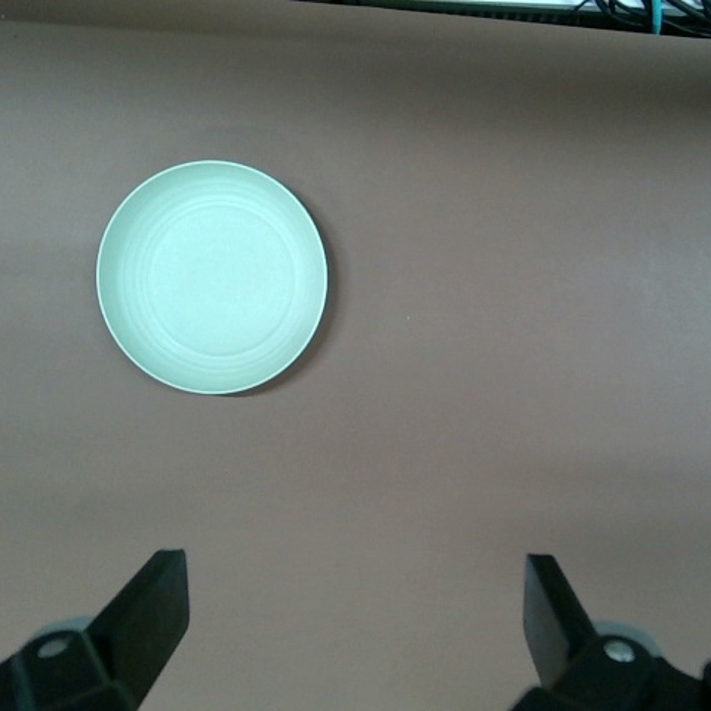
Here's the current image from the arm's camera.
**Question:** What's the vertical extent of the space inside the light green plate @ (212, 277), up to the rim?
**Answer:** roughly 1.7 centimeters

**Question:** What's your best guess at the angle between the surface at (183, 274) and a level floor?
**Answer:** roughly 2 degrees

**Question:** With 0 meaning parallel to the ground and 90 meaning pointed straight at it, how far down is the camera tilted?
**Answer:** roughly 85 degrees

